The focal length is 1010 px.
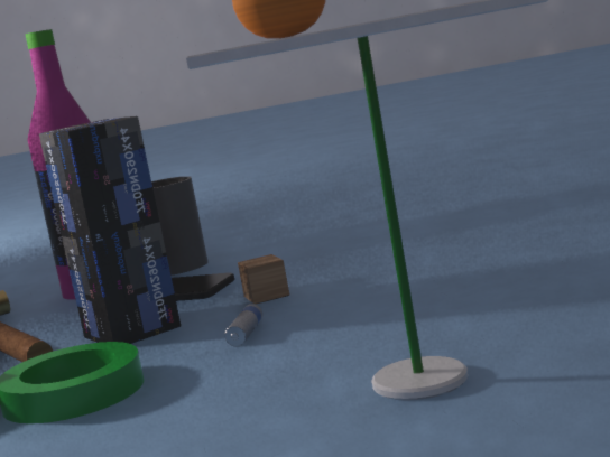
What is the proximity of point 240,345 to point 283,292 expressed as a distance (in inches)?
5.64

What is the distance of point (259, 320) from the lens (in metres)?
0.896

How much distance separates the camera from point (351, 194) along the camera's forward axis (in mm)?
1512

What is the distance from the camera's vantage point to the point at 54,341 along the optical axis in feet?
3.188

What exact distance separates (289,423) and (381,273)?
0.367 meters

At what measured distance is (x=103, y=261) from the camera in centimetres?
89.3

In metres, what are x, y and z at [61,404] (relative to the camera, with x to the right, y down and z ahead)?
(-0.179, 0.130, 0.739)

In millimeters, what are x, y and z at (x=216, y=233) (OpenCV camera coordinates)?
(-121, 7, 1390)

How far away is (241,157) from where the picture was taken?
2.288 meters

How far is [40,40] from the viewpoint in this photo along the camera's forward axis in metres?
1.102

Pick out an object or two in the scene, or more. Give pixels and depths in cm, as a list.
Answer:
- box [111,230]: 89.6 cm

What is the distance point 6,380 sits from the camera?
78.3cm

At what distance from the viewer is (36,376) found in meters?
0.814
